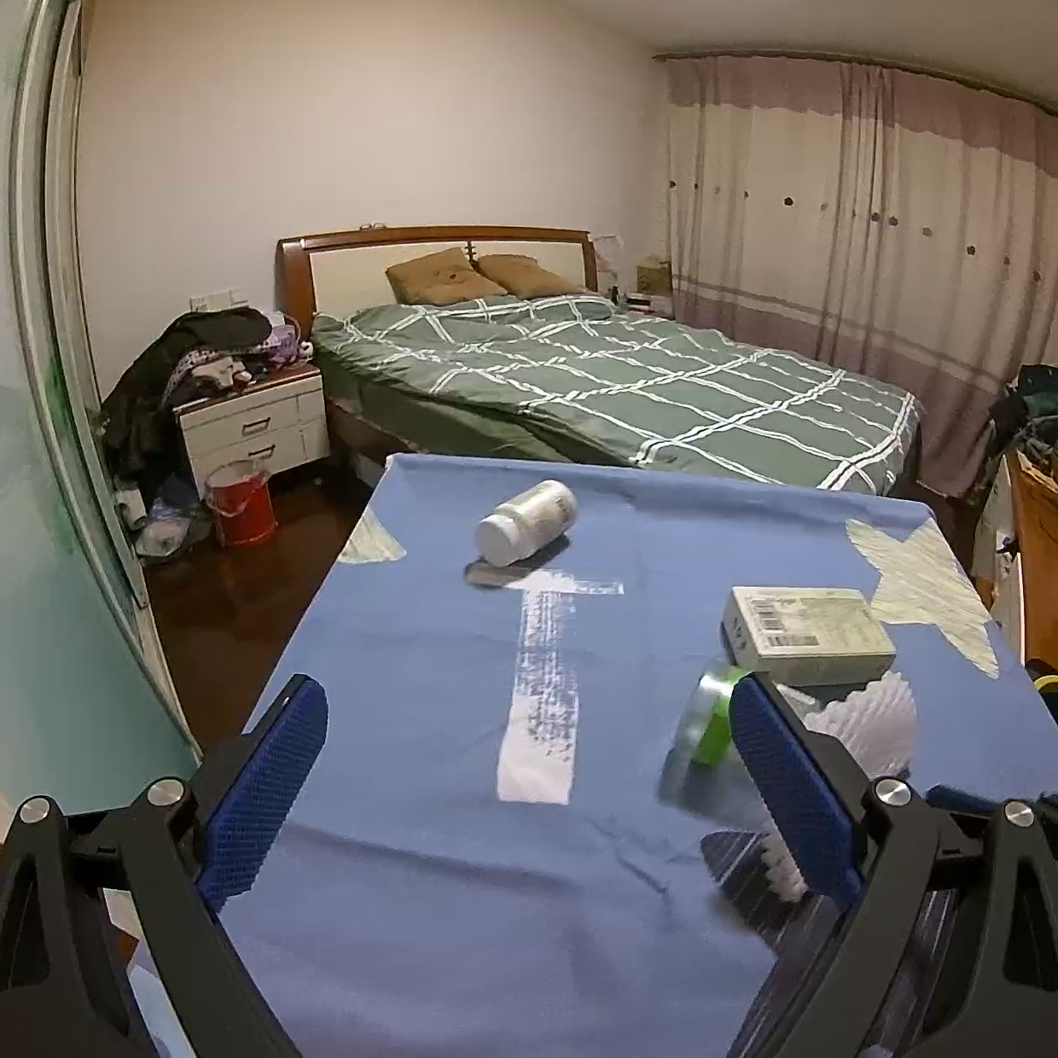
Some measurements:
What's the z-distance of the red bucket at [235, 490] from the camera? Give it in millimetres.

about 1615 millimetres

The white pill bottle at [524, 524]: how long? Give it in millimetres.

about 92 millimetres

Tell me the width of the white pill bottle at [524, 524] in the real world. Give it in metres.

about 0.046 metres

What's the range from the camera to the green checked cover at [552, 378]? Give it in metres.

about 1.490 metres

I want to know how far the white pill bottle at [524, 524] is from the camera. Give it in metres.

about 0.405 metres

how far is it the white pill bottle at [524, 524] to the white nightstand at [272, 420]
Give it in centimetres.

about 172.7 centimetres

